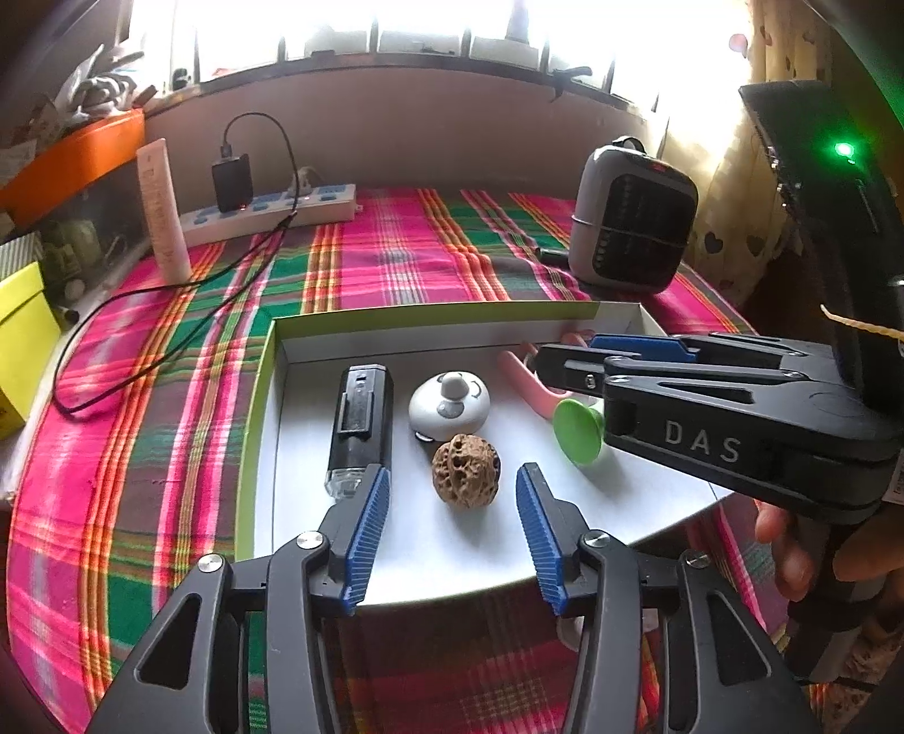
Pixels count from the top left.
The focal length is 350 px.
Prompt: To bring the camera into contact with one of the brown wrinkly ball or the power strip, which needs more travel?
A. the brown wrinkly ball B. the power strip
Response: B

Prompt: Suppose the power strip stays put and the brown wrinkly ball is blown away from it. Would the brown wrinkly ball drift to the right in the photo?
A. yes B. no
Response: A

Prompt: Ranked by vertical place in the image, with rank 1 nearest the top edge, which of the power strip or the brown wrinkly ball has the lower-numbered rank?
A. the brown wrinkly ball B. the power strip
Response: B

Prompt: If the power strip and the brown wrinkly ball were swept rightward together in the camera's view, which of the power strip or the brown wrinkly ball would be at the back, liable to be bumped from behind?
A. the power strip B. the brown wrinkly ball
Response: A

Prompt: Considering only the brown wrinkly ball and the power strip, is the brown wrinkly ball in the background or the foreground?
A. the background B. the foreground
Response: B

